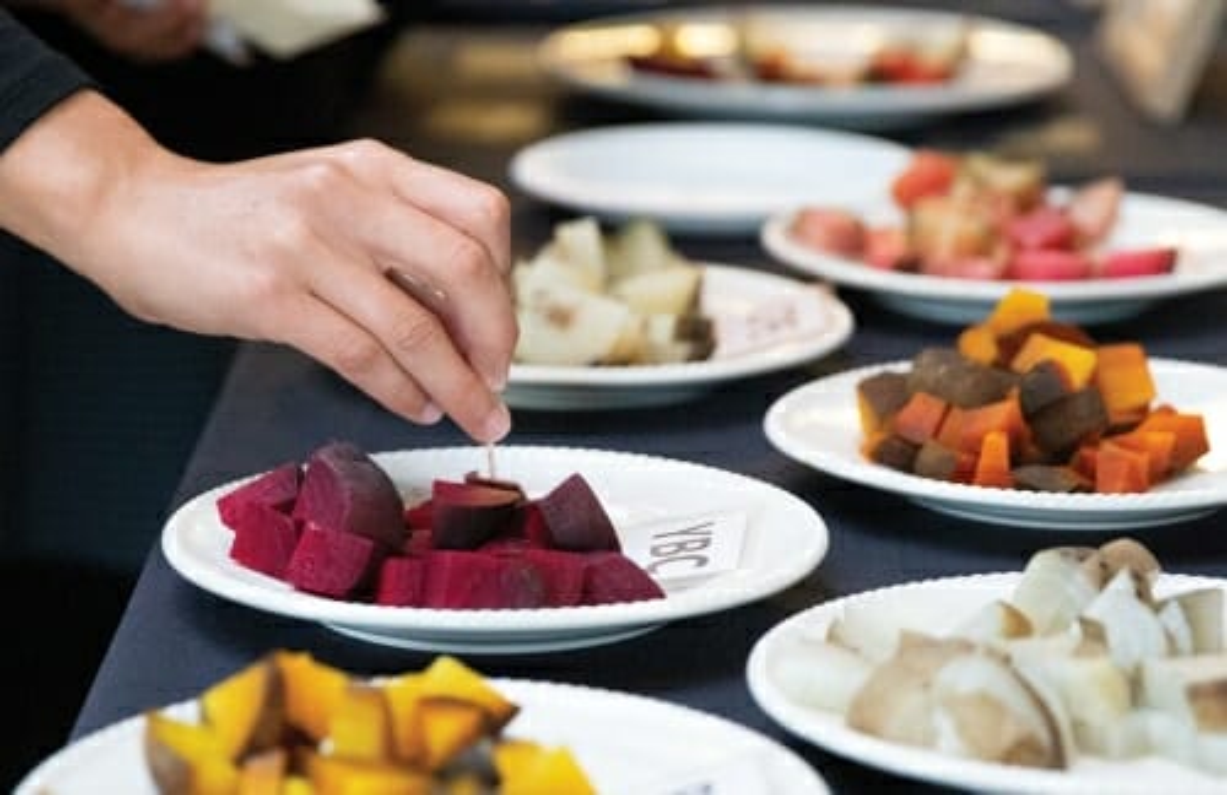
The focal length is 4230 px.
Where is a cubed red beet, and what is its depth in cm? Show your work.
Location: (479, 582)
Opposite edges: (428, 577), (543, 587)
Span in pixels = √((543 − 428)² + (587 − 577)²) = 115 px
True span ≈ 3.9 cm
Distance from the camera = focal length × true span / span in pixels = 4230 × 3.9 / 115 = 143.5 cm
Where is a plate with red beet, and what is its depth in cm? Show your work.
Location: (492, 545)
Opposite edges: (163, 545), (825, 545)
Span in pixels = 825 − 163 = 662 px
True span ≈ 22.9 cm
Distance from the camera = focal length × true span / span in pixels = 4230 × 22.9 / 662 = 146.3 cm
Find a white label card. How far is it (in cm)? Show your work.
Location: (688, 545)
Opposite edges: (622, 550), (744, 538)
Span in pixels = √((744 − 622)² + (550 − 538)²) = 123 px
True span ≈ 4.4 cm
Distance from the camera = focal length × true span / span in pixels = 4230 × 4.4 / 123 = 151.3 cm
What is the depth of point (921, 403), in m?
1.591
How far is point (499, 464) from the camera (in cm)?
161.0
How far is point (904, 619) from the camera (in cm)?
138.5
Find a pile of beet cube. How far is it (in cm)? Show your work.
Location: (430, 541)
Opposite edges: (219, 511), (661, 590)
Span in pixels = √((661 − 219)² + (590 − 511)²) = 449 px
True span ≈ 15.4 cm
Distance from the camera = focal length × true span / span in pixels = 4230 × 15.4 / 449 = 145.1 cm
